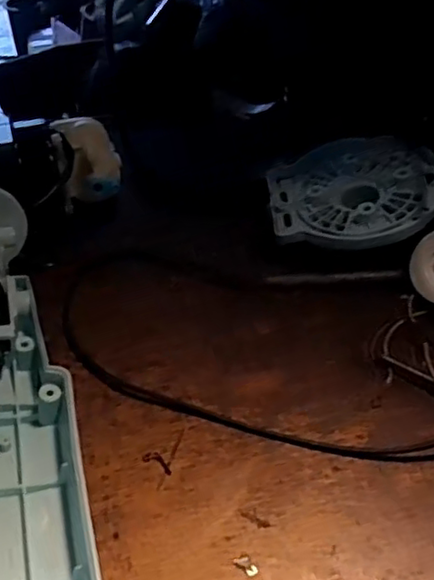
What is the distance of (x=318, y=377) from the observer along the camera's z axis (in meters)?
0.400

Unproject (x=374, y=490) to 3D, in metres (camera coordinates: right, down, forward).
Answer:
(0.084, 0.107, 0.351)

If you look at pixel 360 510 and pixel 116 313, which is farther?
pixel 116 313

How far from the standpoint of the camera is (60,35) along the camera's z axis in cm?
261.4

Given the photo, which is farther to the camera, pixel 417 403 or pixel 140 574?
pixel 417 403

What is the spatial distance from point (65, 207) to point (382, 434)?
0.264 m

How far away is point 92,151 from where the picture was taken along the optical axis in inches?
17.96

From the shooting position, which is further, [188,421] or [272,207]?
[272,207]

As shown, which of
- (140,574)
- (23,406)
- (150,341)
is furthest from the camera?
(150,341)

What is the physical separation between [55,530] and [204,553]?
0.251 ft

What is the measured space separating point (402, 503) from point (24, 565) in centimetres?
19.6

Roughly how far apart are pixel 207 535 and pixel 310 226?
0.227 meters

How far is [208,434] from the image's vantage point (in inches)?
14.74

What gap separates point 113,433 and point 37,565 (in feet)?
0.277

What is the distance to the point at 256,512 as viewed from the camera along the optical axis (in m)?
0.341

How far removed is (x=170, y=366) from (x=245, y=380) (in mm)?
48

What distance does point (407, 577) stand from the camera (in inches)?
12.56

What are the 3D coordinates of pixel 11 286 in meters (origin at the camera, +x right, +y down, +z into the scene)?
(-0.128, -0.002, 0.400)

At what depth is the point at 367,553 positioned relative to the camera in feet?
1.073

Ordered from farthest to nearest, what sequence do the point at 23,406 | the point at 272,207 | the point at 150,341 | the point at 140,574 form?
the point at 272,207 → the point at 150,341 → the point at 23,406 → the point at 140,574

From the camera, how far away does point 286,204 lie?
1.605ft

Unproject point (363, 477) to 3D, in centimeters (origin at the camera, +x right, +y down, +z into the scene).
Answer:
(8.0, 10.2, 35.7)

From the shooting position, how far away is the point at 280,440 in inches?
14.65
